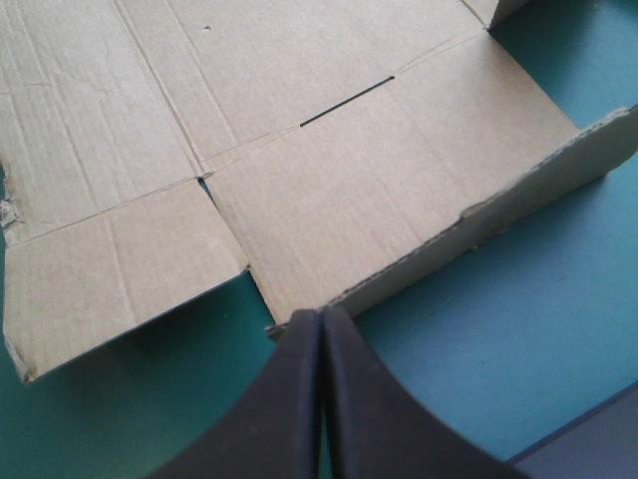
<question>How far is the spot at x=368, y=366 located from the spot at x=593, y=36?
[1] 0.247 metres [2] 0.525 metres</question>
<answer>1</answer>
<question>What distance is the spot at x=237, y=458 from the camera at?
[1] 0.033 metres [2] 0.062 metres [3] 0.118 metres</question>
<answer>2</answer>
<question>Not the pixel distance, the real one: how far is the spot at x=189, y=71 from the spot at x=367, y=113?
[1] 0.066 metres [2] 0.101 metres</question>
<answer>2</answer>
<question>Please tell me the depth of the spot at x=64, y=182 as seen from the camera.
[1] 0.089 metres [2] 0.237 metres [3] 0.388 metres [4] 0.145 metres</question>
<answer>2</answer>
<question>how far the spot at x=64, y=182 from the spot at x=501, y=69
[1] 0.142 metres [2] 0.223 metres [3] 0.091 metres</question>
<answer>2</answer>
